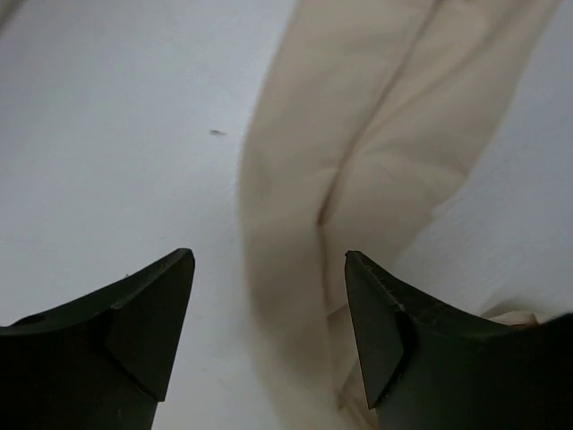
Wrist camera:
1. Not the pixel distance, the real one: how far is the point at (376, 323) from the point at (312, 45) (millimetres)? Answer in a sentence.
From the point at (376, 323) to the point at (312, 45) it is 185 millimetres.
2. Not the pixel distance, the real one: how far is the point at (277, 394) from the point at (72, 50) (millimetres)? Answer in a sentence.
From the point at (277, 394) to the point at (72, 50) it is 290 millimetres.
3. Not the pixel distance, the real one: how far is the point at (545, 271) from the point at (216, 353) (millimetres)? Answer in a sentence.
From the point at (545, 271) to the point at (216, 353) it is 235 millimetres.
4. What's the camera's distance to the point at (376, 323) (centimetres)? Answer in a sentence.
The z-distance from the camera to the point at (376, 323) is 10.0 centimetres.
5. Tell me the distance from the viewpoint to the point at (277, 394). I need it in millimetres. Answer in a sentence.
The point at (277, 394) appears at a camera distance of 267 millimetres.
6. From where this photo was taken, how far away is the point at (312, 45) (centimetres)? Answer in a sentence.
From the viewpoint of this photo, the point at (312, 45) is 22.1 centimetres away.
